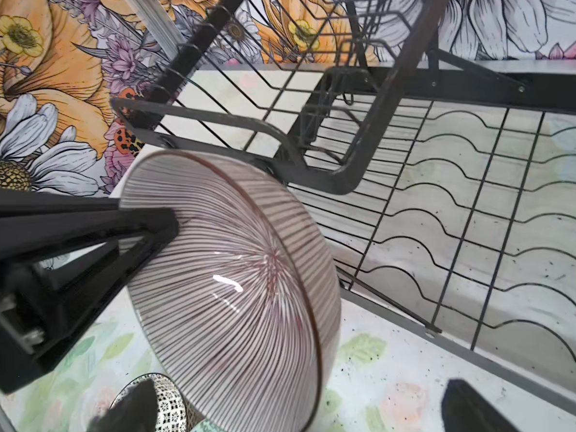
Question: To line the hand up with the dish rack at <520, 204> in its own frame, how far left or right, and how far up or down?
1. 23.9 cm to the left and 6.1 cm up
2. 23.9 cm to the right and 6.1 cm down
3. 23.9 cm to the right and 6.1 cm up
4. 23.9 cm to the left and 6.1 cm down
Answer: 2. 23.9 cm to the right and 6.1 cm down

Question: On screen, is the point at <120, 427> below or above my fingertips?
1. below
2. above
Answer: 1. below

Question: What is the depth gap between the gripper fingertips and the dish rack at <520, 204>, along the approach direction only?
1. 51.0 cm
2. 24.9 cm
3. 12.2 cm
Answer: 2. 24.9 cm

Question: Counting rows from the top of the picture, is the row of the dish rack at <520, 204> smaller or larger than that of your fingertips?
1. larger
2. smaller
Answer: 2. smaller

